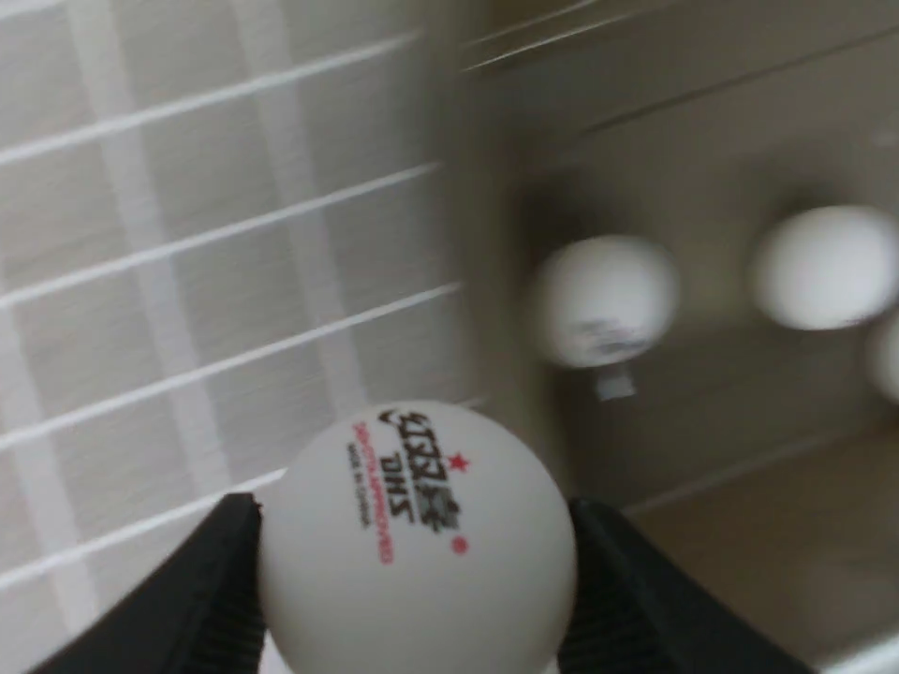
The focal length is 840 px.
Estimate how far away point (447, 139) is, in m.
0.27
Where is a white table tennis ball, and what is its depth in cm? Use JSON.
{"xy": [418, 546], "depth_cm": 9.0}
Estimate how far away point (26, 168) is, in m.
0.25
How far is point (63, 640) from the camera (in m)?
0.26
